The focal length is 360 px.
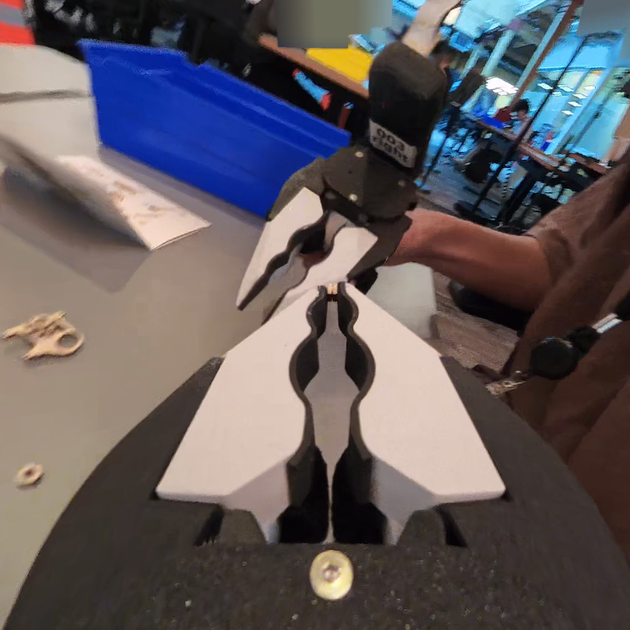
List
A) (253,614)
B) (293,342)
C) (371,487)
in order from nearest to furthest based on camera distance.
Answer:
(253,614)
(371,487)
(293,342)

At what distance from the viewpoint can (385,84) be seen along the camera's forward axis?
21.1cm

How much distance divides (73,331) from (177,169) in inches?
11.55

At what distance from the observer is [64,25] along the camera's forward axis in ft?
9.285

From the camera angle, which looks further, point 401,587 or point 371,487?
point 371,487

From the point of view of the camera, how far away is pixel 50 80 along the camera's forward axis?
1.887ft

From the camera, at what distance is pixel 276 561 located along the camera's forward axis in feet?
0.165

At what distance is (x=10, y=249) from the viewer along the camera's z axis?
282 millimetres

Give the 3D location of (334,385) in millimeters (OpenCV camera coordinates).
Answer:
(18, 58, 287)

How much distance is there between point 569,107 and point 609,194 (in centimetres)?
615.2

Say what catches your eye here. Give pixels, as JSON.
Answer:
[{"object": "tiny wooden disc", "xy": [331, 289]}]

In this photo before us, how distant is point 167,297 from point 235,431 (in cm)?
24.9

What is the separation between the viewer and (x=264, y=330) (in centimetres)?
10.9

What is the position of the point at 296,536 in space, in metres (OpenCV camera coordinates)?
(-0.009, 0.120, 0.189)

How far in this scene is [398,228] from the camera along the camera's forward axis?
263 millimetres

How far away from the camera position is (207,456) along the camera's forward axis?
2.79 inches

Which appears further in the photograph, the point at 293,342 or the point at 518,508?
the point at 293,342

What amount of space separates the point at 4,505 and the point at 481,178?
5644mm
